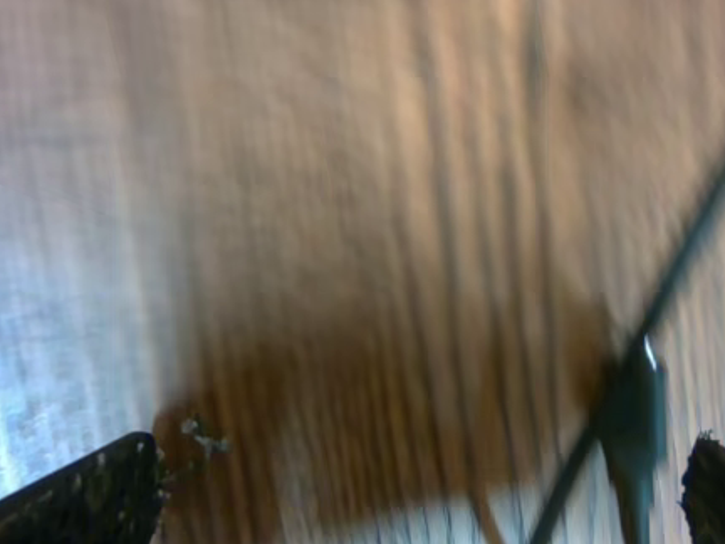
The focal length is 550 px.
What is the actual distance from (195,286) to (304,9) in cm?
5.5

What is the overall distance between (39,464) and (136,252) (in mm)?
40

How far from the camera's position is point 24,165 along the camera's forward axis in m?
0.100

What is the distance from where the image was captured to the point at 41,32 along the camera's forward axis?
0.099m

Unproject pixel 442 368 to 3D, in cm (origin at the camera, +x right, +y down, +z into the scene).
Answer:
(1.6, 2.0, 10.9)

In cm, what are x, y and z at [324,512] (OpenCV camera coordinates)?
(-0.7, 4.8, 10.9)

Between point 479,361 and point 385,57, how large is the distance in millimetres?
63

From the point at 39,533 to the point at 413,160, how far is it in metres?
0.082

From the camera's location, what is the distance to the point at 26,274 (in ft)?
0.329

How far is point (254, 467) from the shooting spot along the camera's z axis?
10.6cm

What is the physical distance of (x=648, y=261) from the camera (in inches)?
4.53

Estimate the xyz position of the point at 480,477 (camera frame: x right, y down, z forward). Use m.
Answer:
(0.025, 0.043, 0.112)

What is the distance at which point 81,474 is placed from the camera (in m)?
0.081

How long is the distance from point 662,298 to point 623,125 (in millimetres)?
40

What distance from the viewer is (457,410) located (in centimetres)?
11.0

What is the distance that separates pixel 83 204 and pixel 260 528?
68 millimetres

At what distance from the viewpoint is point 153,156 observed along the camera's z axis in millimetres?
102

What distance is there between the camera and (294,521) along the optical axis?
10.9 cm
